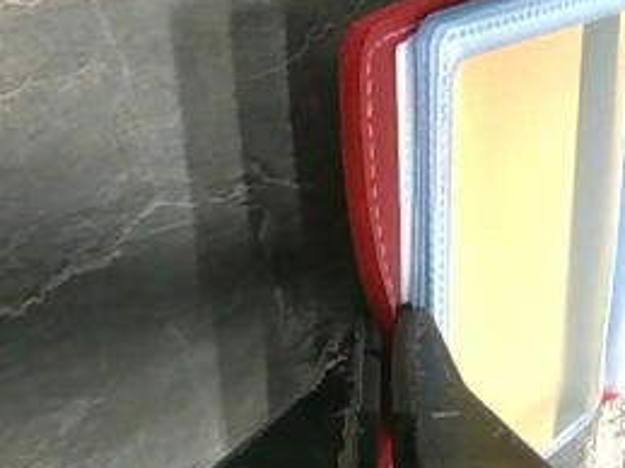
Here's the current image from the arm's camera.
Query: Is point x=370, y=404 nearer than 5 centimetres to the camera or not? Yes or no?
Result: no
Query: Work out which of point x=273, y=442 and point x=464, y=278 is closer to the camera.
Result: point x=273, y=442
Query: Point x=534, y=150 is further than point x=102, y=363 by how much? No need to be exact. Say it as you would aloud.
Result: two centimetres
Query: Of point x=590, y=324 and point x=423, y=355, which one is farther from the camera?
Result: point x=590, y=324
